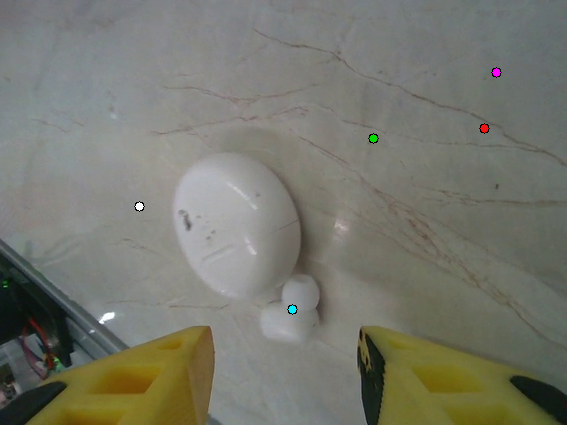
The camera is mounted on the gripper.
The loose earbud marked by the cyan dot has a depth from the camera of 113 millimetres.
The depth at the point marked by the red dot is 73 millimetres.
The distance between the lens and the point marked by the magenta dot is 69 millimetres.
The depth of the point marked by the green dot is 89 millimetres.
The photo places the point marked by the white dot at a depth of 174 millimetres.
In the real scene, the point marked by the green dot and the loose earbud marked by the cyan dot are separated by 59 millimetres, point to point.
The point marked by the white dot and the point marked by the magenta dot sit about 157 millimetres from each other.
